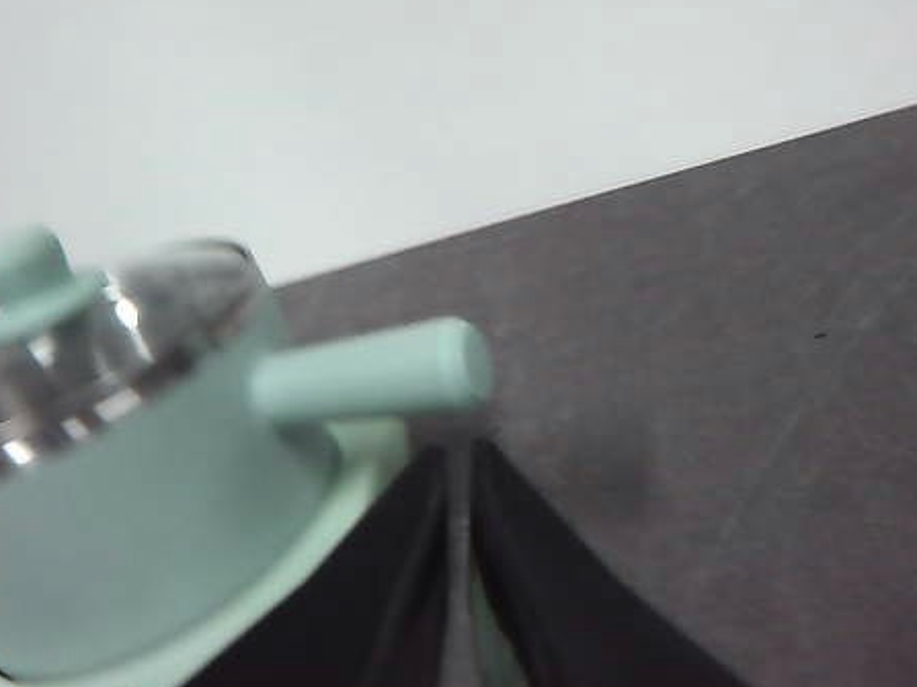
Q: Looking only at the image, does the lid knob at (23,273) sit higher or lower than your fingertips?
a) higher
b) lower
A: a
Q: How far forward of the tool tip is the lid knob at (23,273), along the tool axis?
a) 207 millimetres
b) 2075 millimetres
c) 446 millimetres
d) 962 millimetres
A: a
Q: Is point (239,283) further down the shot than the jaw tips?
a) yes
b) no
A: b
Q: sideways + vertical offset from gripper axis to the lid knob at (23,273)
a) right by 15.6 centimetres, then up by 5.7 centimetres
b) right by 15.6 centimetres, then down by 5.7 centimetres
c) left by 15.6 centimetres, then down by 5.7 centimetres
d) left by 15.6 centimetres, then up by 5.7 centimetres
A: c
